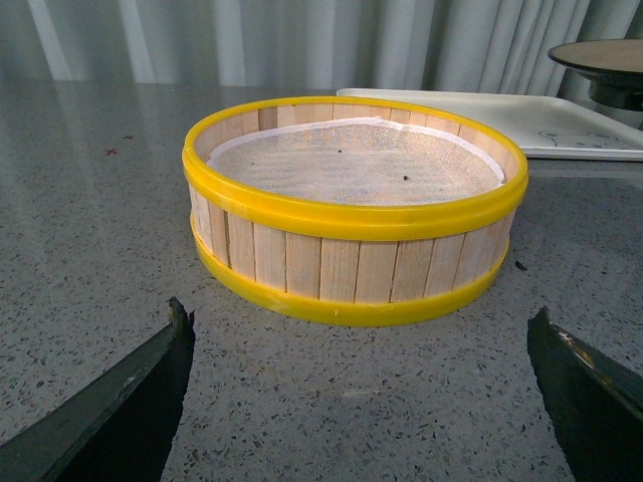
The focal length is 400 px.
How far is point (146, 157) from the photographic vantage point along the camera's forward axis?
39.9 centimetres

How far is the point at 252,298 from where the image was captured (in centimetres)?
21.9

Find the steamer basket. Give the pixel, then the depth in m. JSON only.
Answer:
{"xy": [352, 252], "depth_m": 0.186}

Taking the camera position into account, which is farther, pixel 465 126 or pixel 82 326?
pixel 465 126

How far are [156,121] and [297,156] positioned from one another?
0.270 metres

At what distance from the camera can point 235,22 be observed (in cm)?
65.2

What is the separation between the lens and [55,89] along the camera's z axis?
2.102ft

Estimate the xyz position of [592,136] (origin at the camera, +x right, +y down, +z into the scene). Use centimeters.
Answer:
(36.6, -15.0, 53.5)

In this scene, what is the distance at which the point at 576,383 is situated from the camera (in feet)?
0.271

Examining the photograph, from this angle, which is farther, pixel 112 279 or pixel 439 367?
pixel 112 279

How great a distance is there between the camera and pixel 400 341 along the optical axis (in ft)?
0.660

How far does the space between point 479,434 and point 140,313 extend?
0.171m

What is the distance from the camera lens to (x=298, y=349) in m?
0.194

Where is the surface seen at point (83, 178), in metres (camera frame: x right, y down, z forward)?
(-0.208, -0.061, 0.349)

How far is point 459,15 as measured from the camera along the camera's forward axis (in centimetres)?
65.6

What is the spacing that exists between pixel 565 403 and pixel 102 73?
0.840m

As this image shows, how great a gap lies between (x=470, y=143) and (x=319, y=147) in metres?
0.125

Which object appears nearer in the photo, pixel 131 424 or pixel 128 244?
pixel 131 424
